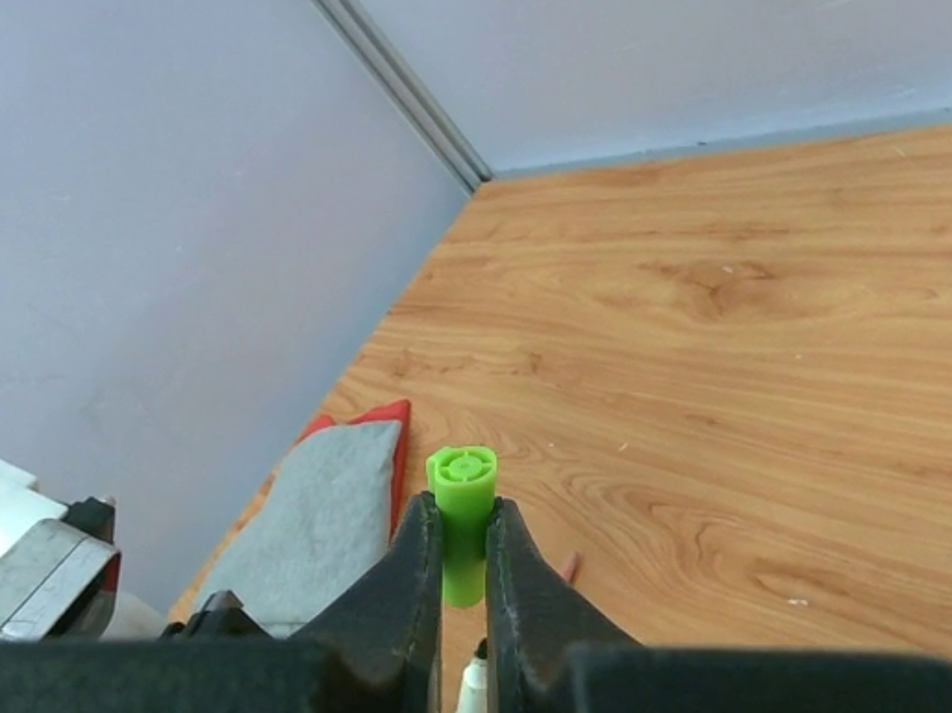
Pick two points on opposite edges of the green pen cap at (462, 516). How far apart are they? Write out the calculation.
Real size ≈ 3.0 cm
Endpoints: (462, 449), (462, 606)
Size in pixels = 606 - 449 = 157 px
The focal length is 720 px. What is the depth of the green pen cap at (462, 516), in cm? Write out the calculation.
Distance from the camera = focal length × real size / size in pixels = 720 × 3.0 / 157 = 13.8 cm
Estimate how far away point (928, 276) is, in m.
0.427
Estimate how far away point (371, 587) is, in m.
0.095
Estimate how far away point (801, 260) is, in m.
0.498
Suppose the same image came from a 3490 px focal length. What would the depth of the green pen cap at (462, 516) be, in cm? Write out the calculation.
Distance from the camera = focal length × real size / size in pixels = 3490 × 3.0 / 157 = 66.7 cm
